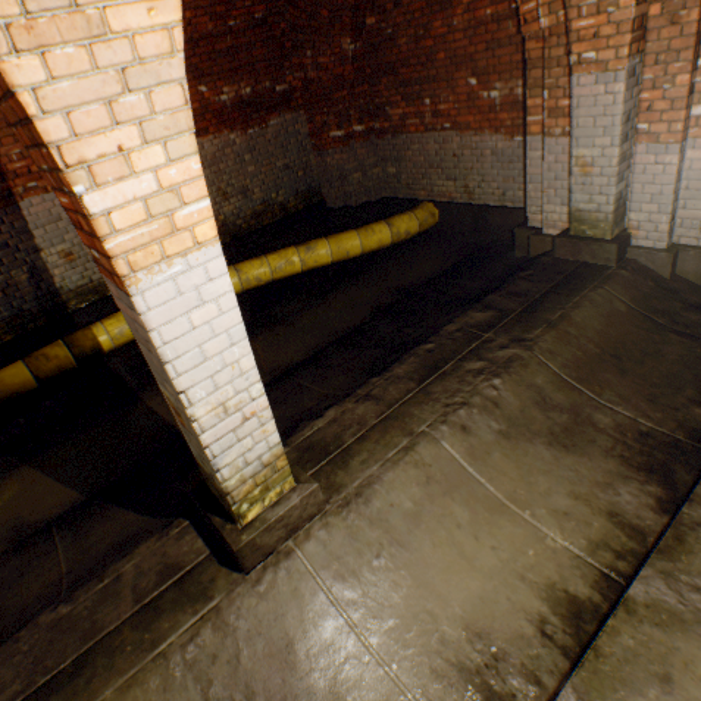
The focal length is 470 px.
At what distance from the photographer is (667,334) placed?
443 cm

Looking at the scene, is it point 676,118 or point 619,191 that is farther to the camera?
point 619,191

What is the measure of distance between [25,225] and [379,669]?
20.1 feet

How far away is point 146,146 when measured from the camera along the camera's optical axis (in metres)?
1.73

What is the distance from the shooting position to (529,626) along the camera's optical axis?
2713 mm

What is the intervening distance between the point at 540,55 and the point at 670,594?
4.84 m

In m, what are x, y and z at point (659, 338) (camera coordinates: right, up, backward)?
(2.65, 0.13, -4.40)

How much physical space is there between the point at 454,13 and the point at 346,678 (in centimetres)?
690

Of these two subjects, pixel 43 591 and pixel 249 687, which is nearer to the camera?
pixel 249 687

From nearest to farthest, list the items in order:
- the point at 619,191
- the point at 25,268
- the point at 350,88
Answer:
the point at 619,191
the point at 25,268
the point at 350,88

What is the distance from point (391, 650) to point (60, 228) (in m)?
6.06

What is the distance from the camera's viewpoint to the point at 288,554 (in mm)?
2874

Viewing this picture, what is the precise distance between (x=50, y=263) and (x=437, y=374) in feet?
17.2

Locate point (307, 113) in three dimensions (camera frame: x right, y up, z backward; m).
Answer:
(-0.75, 3.99, -7.60)

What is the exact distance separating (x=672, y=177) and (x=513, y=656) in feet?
13.9

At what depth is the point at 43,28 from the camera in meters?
1.35

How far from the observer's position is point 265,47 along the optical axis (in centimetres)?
675

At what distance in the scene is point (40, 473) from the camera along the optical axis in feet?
15.1

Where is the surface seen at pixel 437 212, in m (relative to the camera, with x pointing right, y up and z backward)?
(1.34, 2.23, -7.54)

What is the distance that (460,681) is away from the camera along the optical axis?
254cm

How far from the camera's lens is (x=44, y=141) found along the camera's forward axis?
1.51m

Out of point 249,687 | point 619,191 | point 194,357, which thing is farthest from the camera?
point 619,191

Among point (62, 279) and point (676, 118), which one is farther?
point (62, 279)
